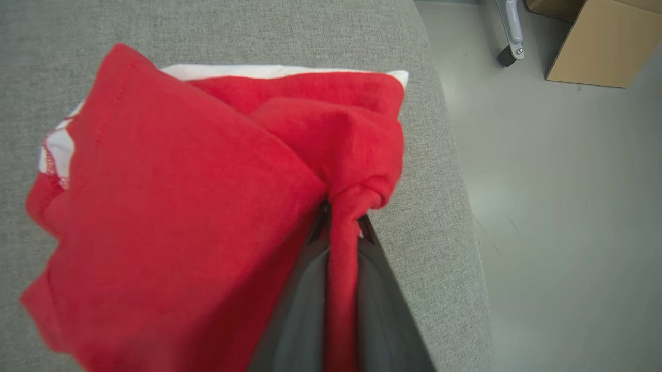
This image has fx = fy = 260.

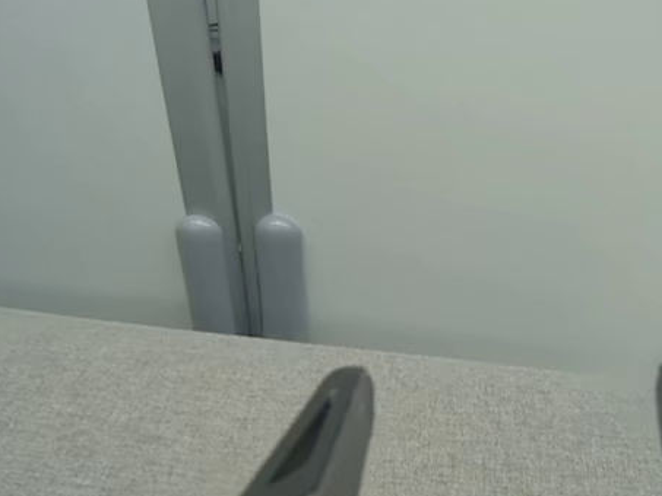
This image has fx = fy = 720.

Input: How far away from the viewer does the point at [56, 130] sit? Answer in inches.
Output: roughly 22.5 in
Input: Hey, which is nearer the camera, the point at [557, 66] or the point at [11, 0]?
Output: the point at [557, 66]
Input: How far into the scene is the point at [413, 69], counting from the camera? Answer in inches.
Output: roughly 18.4 in
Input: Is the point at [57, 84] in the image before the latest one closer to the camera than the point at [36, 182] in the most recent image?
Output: yes
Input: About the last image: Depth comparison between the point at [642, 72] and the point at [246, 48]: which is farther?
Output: the point at [246, 48]
